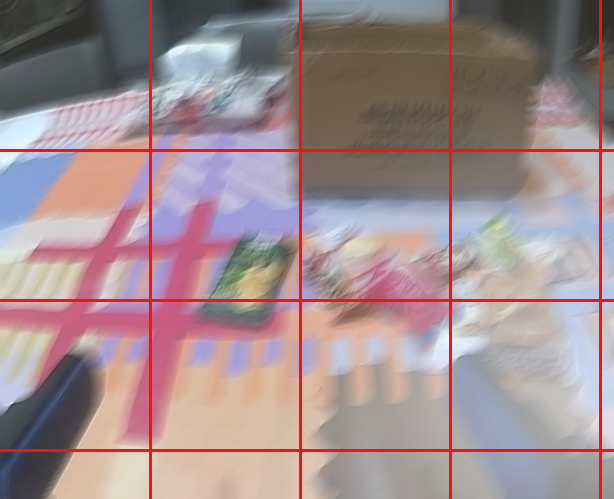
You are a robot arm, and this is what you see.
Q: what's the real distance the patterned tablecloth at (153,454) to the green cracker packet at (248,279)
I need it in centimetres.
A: Approximately 14.9 centimetres.
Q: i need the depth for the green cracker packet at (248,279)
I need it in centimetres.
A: Approximately 32.3 centimetres.
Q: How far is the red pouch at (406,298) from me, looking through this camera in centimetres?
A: Approximately 27.8 centimetres.
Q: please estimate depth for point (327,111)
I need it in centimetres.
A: Approximately 36.1 centimetres.
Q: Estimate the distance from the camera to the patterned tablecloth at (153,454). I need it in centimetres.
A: Approximately 22.5 centimetres.
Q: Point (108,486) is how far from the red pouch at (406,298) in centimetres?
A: Approximately 22.5 centimetres.
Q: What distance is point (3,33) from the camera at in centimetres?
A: Approximately 213.2 centimetres.
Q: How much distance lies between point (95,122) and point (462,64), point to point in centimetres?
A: Approximately 59.8 centimetres.
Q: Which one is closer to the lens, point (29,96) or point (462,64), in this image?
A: Point (462,64).
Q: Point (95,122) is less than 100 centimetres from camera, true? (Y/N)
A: Y.
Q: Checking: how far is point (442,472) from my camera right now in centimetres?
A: Approximately 21.1 centimetres.
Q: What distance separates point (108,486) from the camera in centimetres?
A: Approximately 20.6 centimetres.
